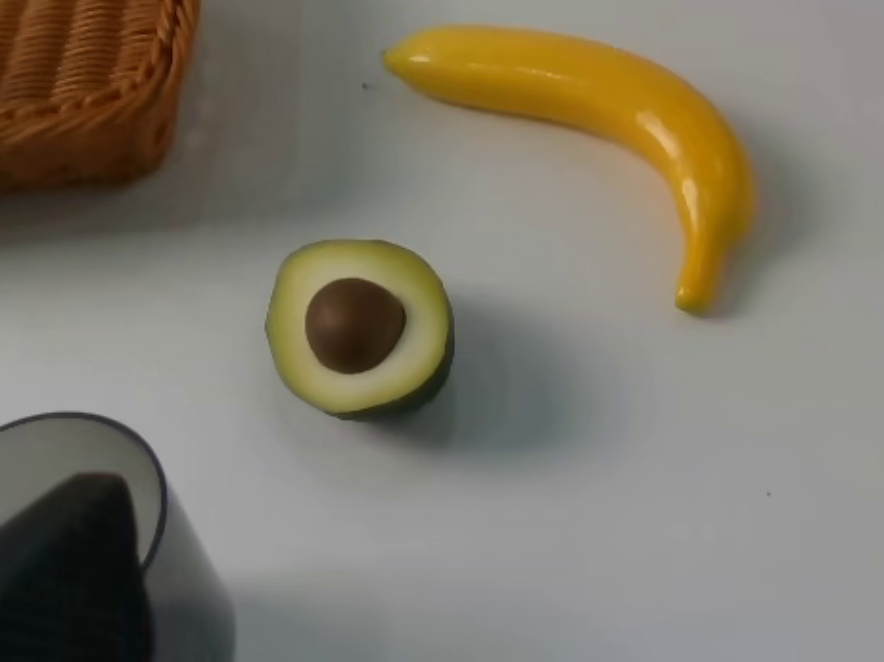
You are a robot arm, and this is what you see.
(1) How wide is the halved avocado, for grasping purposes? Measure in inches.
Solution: 2.5 inches
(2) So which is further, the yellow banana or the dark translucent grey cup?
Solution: the yellow banana
